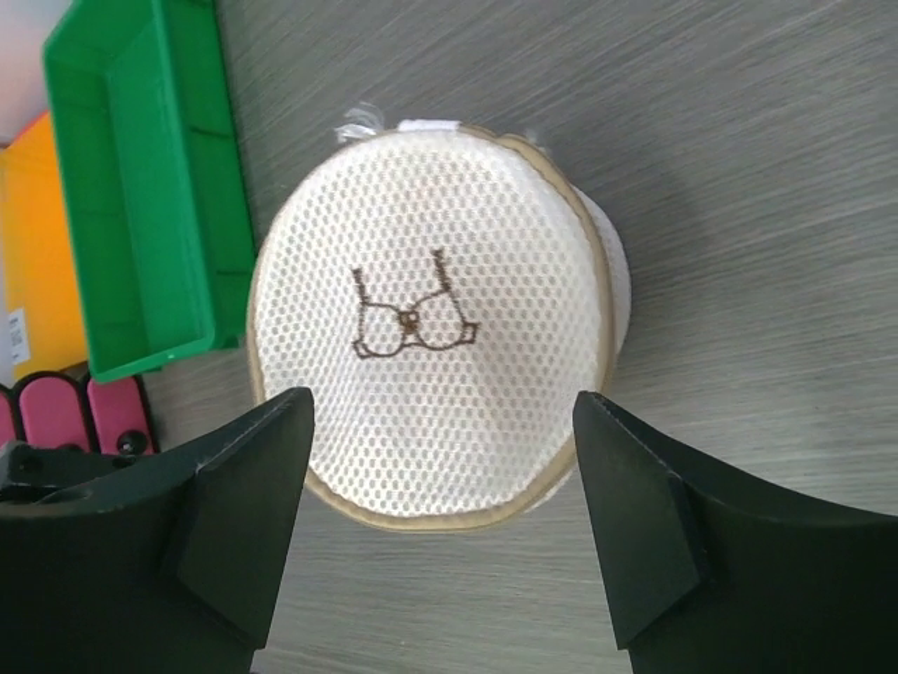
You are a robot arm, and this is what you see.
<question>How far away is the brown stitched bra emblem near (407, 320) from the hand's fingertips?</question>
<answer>7.5 centimeters</answer>
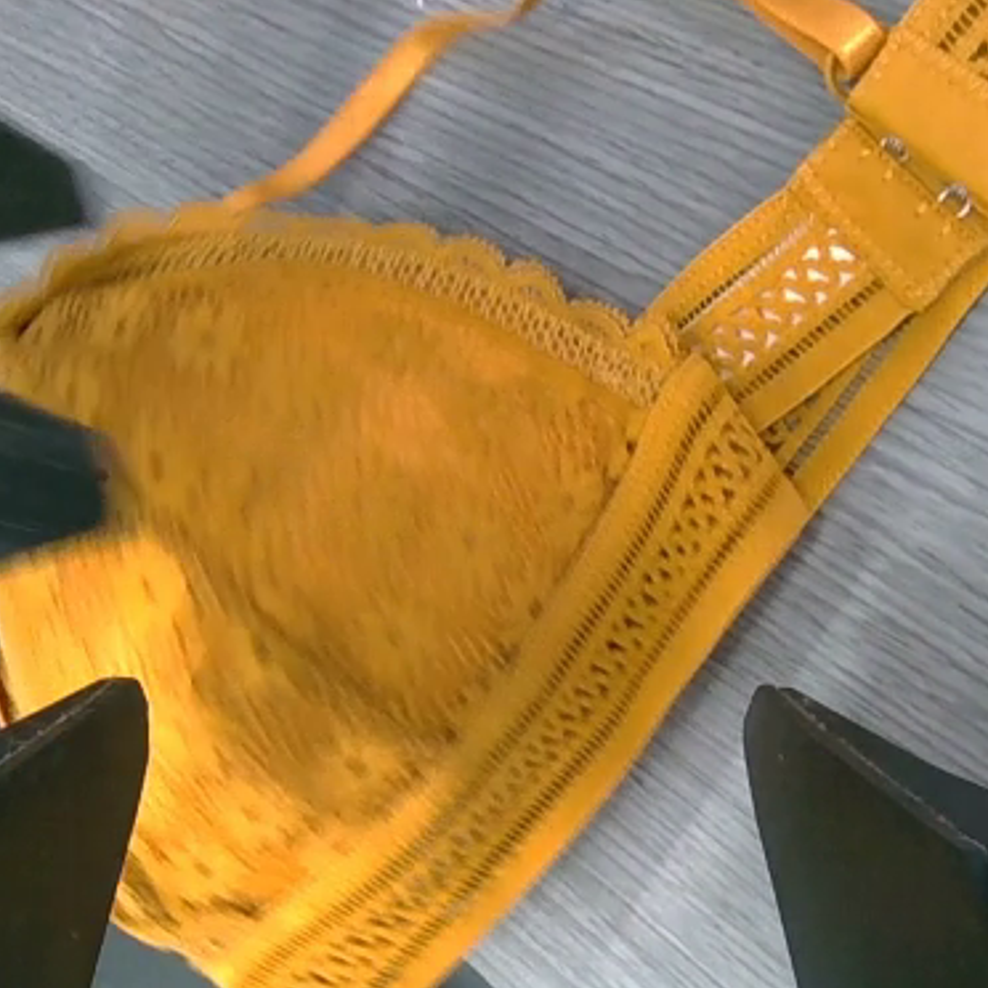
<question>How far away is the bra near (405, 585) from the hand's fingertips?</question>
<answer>3.0 centimeters</answer>
